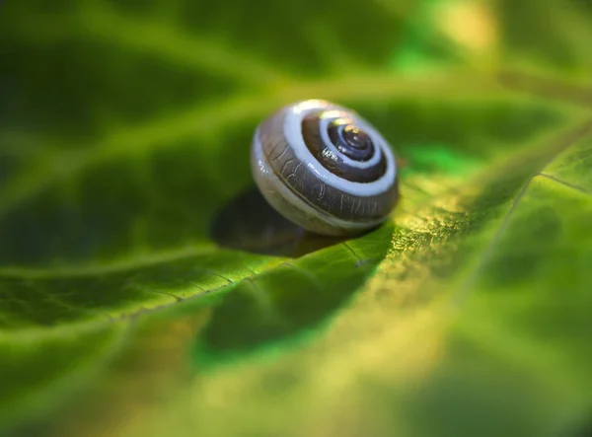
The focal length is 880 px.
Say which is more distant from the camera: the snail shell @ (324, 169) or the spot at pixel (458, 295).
The snail shell @ (324, 169)
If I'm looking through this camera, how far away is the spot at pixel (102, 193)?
10.4cm
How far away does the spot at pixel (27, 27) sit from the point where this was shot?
10.6cm
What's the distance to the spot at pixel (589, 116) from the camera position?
10.5cm
